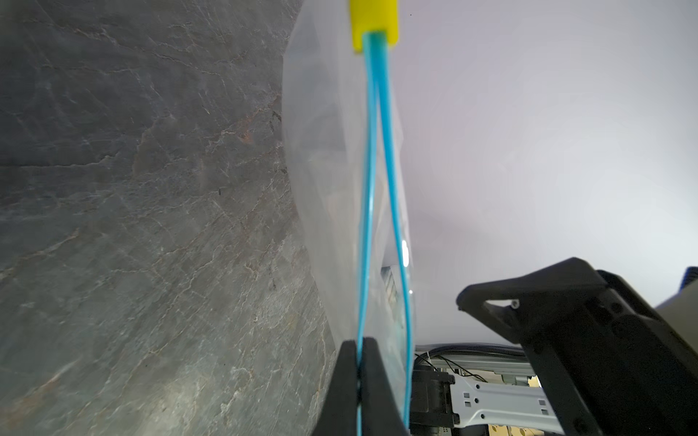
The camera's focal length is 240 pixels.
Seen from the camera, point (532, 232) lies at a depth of 58.5 centimetres.
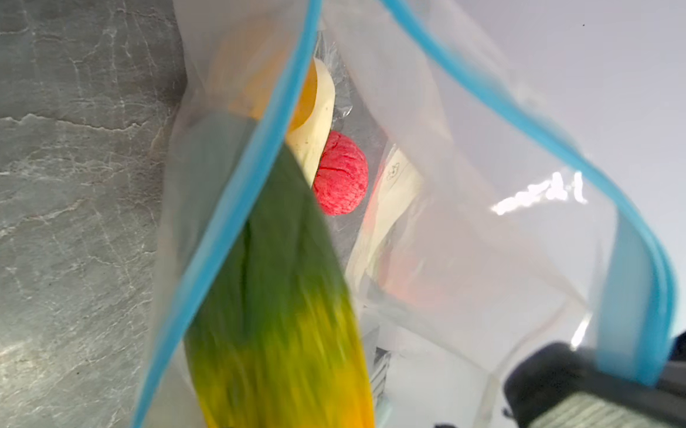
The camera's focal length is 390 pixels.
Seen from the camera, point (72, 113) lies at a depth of 18.5 centimetres.
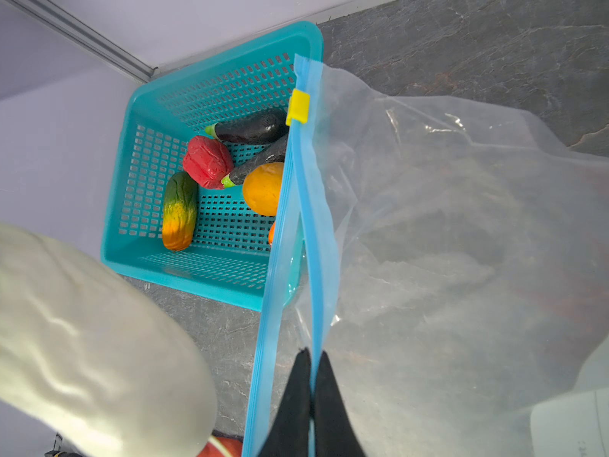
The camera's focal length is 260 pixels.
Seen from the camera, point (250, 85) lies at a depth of 32.5 centimetres.
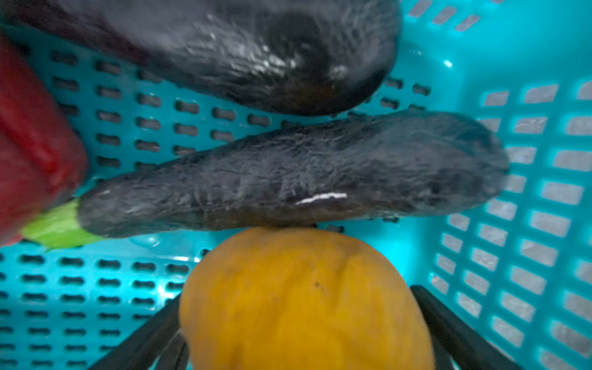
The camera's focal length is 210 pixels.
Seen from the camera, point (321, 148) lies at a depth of 6.9 centimetres.
